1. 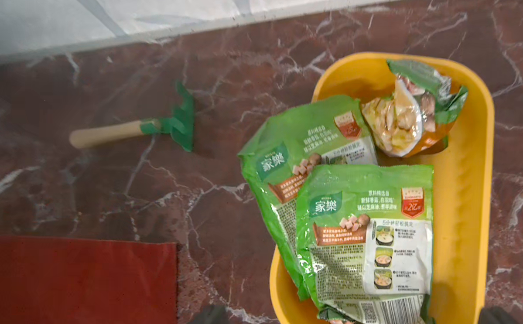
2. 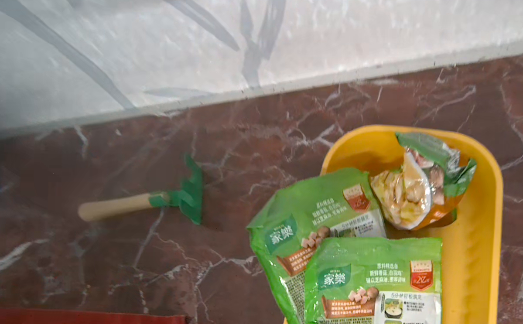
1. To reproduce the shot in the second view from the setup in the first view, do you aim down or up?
Up.
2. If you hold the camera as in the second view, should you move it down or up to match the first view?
Down.
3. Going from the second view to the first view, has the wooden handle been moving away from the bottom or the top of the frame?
The bottom.
